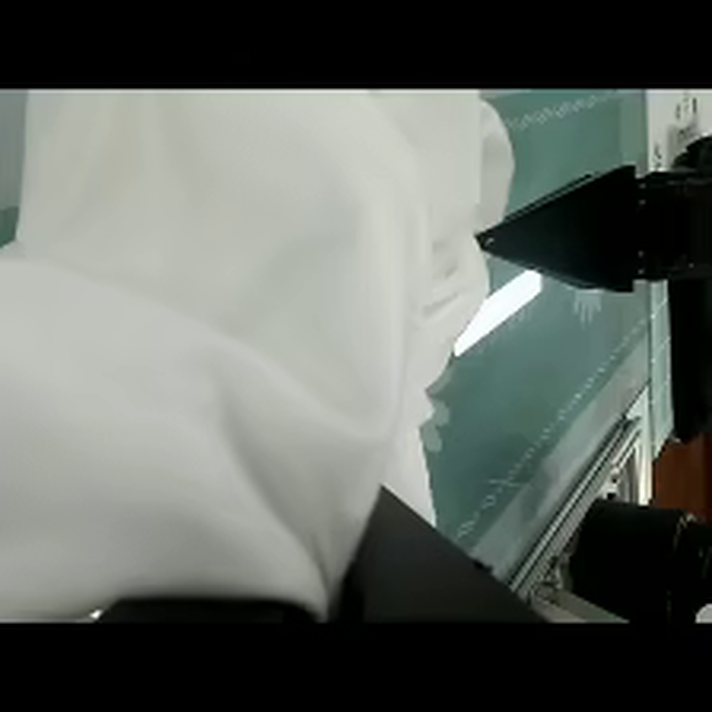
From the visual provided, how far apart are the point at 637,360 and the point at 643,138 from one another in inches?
7.98

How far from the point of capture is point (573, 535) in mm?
580

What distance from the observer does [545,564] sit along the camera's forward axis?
0.540 m

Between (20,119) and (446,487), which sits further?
(446,487)

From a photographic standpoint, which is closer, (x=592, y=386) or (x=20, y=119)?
(x=20, y=119)

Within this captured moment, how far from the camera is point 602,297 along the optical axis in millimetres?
627

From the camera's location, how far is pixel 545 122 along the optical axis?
51.4 cm

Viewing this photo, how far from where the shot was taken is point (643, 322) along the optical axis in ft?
2.380

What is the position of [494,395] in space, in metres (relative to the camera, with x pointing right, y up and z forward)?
(0.101, -0.017, 0.477)

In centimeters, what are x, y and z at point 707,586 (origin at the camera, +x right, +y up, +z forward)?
(25.2, -14.7, 51.4)

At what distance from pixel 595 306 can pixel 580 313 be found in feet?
0.121

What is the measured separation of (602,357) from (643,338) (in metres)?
0.122

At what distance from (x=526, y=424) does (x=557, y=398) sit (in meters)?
0.058

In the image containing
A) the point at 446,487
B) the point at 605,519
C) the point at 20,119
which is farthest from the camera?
the point at 605,519

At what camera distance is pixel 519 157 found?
484 mm

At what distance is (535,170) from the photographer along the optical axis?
1.657 ft

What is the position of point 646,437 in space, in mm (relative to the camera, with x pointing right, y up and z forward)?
(309, -67, 749)

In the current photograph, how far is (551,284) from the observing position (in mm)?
539

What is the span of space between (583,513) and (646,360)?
21.8cm

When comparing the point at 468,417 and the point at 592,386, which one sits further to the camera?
the point at 592,386

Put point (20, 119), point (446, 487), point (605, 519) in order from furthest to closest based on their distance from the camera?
point (605, 519) → point (446, 487) → point (20, 119)

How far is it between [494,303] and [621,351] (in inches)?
10.28

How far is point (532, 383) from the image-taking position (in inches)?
20.59
